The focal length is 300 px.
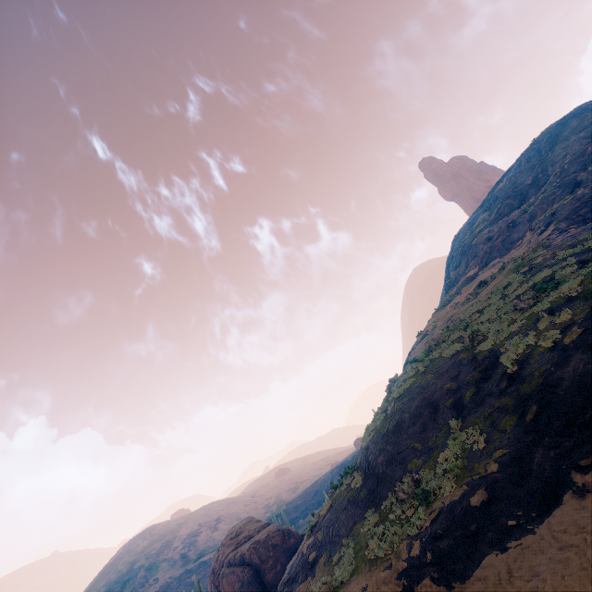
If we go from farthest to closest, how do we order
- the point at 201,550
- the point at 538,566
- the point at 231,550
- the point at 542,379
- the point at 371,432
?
1. the point at 201,550
2. the point at 231,550
3. the point at 371,432
4. the point at 542,379
5. the point at 538,566

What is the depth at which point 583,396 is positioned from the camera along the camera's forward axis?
27.5 feet

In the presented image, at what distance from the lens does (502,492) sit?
8273 millimetres

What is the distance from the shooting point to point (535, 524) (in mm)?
7234

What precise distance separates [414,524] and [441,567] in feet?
4.63

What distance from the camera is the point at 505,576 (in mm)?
6641

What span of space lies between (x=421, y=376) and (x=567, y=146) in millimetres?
37002

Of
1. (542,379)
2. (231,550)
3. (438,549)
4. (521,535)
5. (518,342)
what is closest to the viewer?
(521,535)

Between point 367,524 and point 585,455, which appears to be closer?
point 585,455

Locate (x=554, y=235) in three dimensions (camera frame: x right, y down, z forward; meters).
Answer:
(20.53, -4.81, 23.50)

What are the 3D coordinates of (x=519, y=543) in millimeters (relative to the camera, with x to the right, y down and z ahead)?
(5398, 5979, 7152)

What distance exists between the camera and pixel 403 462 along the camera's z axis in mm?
12805

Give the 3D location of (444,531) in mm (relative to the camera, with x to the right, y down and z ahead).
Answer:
(4248, 6735, 8469)

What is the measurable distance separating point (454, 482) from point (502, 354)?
19.3ft

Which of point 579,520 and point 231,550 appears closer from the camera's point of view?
point 579,520

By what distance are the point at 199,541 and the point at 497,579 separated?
78.1 m

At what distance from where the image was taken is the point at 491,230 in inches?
1438

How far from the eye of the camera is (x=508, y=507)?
7.92 m

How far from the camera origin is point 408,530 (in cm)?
948

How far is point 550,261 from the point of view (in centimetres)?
1758

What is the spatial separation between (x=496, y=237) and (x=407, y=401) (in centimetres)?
2902

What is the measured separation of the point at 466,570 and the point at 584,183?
3405 cm

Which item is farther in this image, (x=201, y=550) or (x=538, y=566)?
(x=201, y=550)
